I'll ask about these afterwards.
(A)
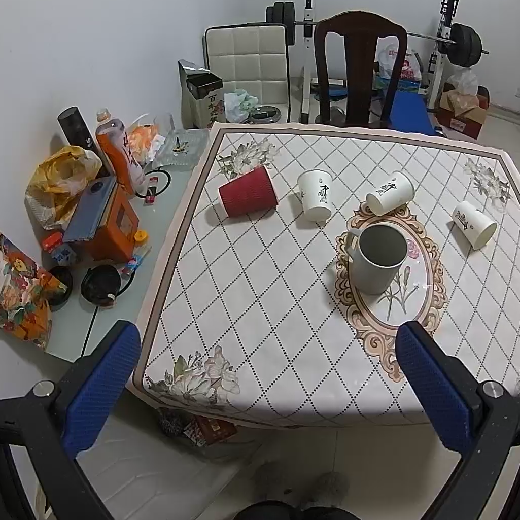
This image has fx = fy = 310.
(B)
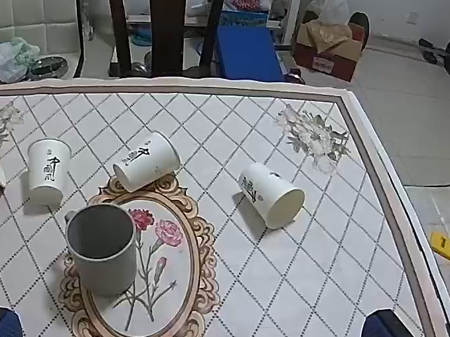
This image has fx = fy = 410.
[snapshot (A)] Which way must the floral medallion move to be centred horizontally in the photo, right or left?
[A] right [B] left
B
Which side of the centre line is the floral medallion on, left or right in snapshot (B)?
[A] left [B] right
A
